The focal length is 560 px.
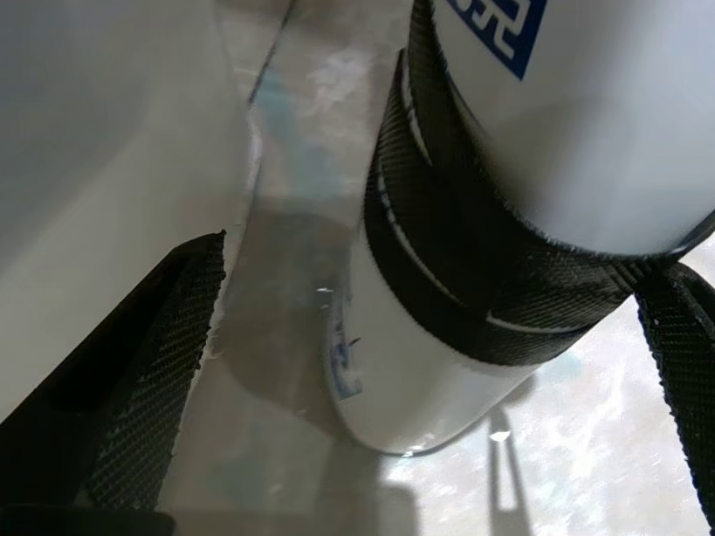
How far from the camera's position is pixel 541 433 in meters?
0.235

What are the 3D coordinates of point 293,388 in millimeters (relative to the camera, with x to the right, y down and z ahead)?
(-26, 49, 229)

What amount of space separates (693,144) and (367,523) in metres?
0.181

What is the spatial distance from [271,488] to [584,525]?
0.419ft

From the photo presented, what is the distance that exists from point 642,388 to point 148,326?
0.236 meters

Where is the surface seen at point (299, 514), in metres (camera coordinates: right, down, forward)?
(-0.022, 0.092, 0.207)

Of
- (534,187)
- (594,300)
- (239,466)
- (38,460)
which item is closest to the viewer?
(38,460)

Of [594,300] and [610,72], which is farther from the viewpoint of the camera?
[594,300]

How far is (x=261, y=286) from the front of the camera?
0.808ft

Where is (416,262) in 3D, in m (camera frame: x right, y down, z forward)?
(0.013, -0.001, 0.121)

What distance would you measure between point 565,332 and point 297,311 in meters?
0.143

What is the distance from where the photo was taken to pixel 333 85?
33.4 cm

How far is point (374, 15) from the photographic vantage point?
37.7 cm

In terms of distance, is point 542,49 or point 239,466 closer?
point 542,49

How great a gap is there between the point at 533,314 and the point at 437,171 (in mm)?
36

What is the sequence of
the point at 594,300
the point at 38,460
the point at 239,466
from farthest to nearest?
the point at 239,466 → the point at 594,300 → the point at 38,460

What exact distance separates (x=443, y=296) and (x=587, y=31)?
6.4 cm

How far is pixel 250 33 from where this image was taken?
1.191 feet

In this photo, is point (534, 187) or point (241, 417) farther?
point (241, 417)

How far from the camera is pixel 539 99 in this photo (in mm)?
78

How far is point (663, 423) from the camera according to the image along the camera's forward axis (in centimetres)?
24.9

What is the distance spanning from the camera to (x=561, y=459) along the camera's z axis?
23.2 centimetres

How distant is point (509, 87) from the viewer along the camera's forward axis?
0.267 feet
